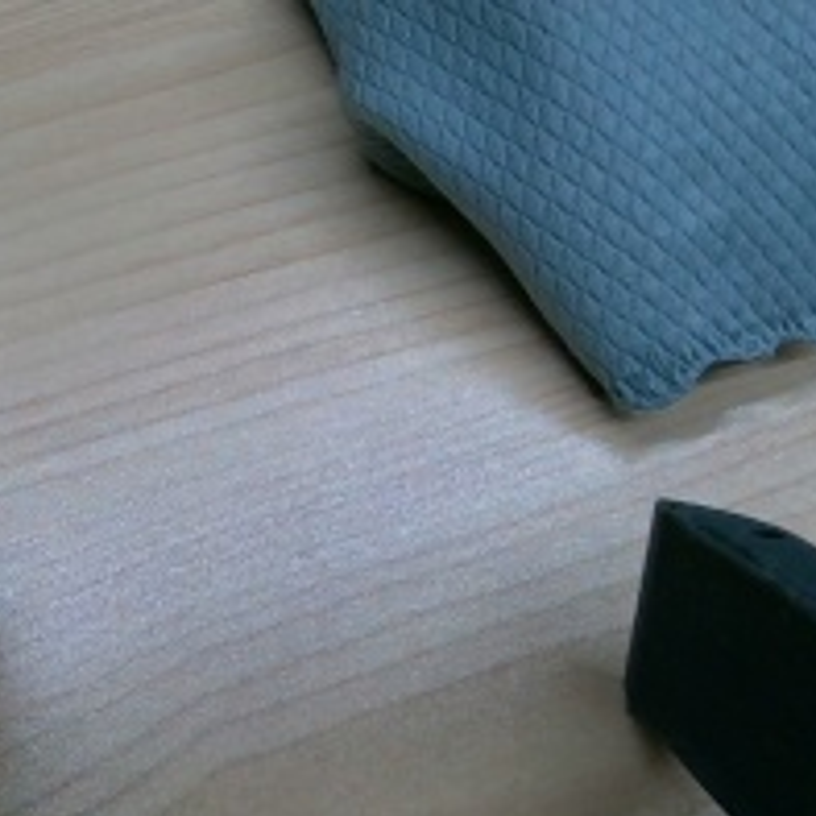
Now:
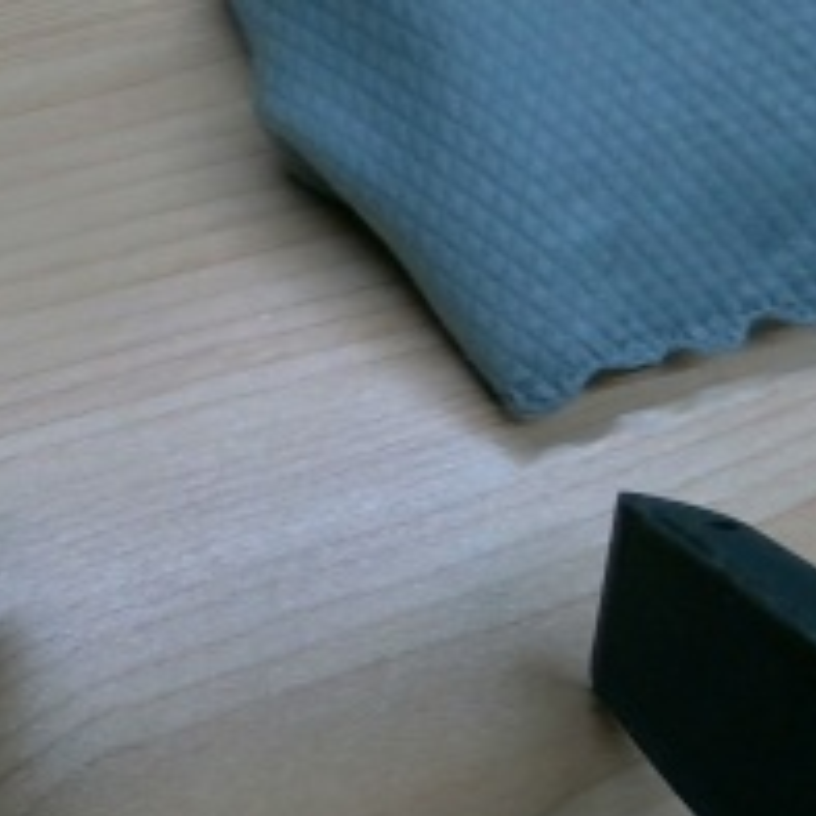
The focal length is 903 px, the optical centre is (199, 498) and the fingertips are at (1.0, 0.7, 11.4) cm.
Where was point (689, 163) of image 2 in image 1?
[805, 147]
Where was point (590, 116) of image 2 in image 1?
[702, 100]
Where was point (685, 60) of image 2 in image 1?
[801, 40]
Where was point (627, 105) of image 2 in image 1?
[741, 88]
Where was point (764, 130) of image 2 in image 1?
out of view
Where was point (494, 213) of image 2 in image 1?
[604, 202]
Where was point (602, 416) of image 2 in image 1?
[712, 410]
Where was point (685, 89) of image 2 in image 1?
[801, 70]
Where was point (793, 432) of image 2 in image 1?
out of view
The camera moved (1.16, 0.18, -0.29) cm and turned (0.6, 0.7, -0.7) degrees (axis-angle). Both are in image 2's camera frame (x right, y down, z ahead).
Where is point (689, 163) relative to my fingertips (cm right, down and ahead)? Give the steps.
Same point in image 1: (805, 147)
Lens distortion: small
Without the rotation = (805, 147) rotated by (-0.6, -0.7, 0.7) degrees = (791, 168)
Disparity in x = 791 − 689 = 102 px
Pixels from centre = 791 − 199 = 592 px
Depth = (focal length × move right − pixels from centre × move ahead) / disparity = (903 × 1.16 − 592 × (-0.29)) / 102 = (1047.48 − (-171.68)) / 102 = 1219.16 / 102 = 12.0 cm
Right of the camera = (x − centre x) × depth / focal length = (689 − 199) × 12.0 / 903 = 6.5 cm
Down from the camera = (y − centre y) × depth / focal length = (163 − 498) × 12.0 / 903 = -4.5 cm
From the fingertips = (right, down, depth) − fingertips = (6.5, -4.5, 12.0) − (1.0, 0.7, 11.4) = (5.5, -5.2, 0.6) cm
Is that point where the fingertips would close? no
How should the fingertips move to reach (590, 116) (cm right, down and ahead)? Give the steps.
Same point in image 1: (702, 100)
Lens distortion: small
Without the rotation = (702, 100) rotated by (-0.6, -0.7, 0.7) degrees = (690, 120)
Disparity in x = 690 − 590 = 100 px
Pixels from centre = 690 − 199 = 491 px
Depth = (focal length × move right − pixels from centre × move ahead) / disparity = (903 × 1.16 − 491 × (-0.29)) / 100 = (1047.48 − (-142.39)) / 100 = 1189.87 / 100 = 11.9 cm
Right of the camera = (x − centre x) × depth / focal length = (590 − 199) × 11.9 / 903 = 5.2 cm
Down from the camera = (y − centre y) × depth / focal length = (116 − 498) × 11.9 / 903 = -5.0 cm
From the fingertips = (right, down, depth) − fingertips = (5.2, -5.0, 11.9) − (1.0, 0.7, 11.4) = (4.2, -5.7, 0.5) cm
Is that point where the fingertips would close? no
